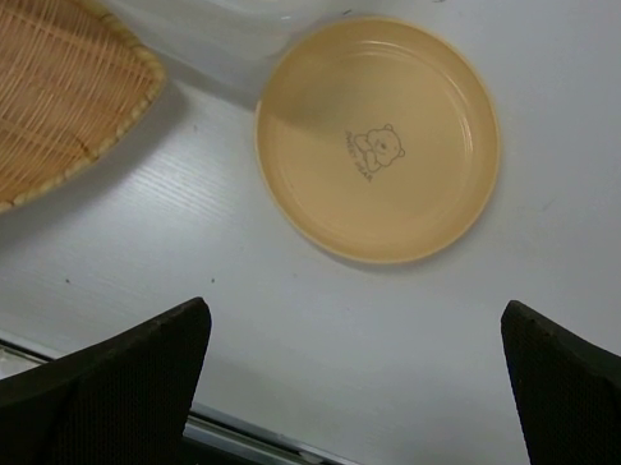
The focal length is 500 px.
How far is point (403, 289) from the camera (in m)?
0.416
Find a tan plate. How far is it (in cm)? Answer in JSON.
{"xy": [378, 132], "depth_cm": 41.5}
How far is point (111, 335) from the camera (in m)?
0.373
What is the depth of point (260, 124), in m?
0.391
